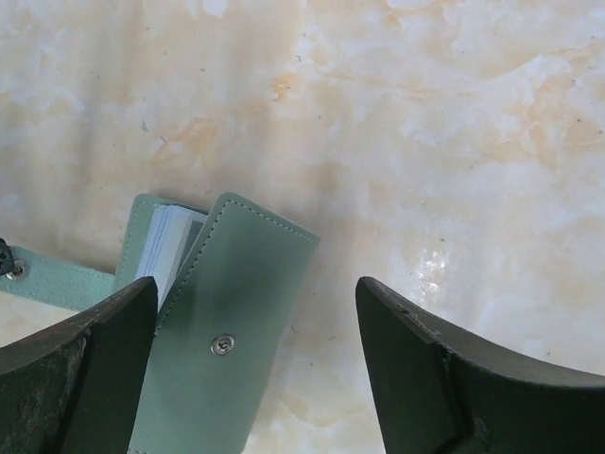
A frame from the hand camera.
### Distance of the spot at (x=226, y=381) from the lens in centimeters? Round it. Number only.
15

### the depth at the spot at (x=572, y=255) in centimeters? Round it. Number only.
20

### closest to cam between the spot at (x=322, y=359) and the spot at (x=171, y=290)?
spot at (x=171, y=290)

### Judge whether the spot at (x=527, y=378) lies more than 4 cm away from the camera. True or false?
True

### Depth estimate for the spot at (x=462, y=105), please. Use centimeters. Round it. Number only.
20

### What's the depth of the spot at (x=578, y=306) in this frame in centimeters? Round it. Number only.
20

